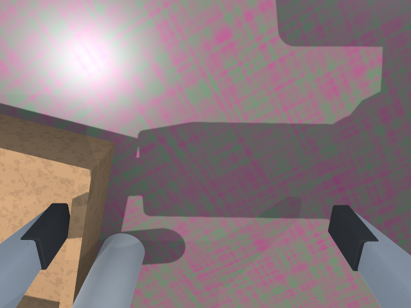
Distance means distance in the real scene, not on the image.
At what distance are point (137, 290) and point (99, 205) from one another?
0.066 metres

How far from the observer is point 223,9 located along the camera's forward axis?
11.8 cm

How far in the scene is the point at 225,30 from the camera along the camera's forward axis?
0.121 m

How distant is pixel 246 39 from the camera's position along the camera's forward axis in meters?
0.122

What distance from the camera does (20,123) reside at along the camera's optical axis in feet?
0.428

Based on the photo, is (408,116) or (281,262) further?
(281,262)

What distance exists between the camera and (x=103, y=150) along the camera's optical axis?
0.421 ft

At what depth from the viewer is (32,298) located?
0.566 ft

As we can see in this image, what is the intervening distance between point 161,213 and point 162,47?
0.081 m

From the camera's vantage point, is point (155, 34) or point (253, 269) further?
point (253, 269)

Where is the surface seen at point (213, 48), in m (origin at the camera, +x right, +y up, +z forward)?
(0.003, 0.043, 0.124)

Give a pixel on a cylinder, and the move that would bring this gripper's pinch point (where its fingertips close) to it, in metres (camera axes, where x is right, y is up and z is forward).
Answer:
(112, 274), offset (-0.039, -0.026, 0.004)

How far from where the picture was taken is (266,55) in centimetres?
12.4

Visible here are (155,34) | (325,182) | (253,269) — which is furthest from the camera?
(253,269)

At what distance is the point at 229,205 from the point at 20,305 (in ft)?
0.433

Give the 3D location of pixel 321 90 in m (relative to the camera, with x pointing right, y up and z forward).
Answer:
(0.050, 0.028, 0.130)

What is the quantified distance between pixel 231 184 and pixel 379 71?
3.21 inches

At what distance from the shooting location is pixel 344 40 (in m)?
0.122
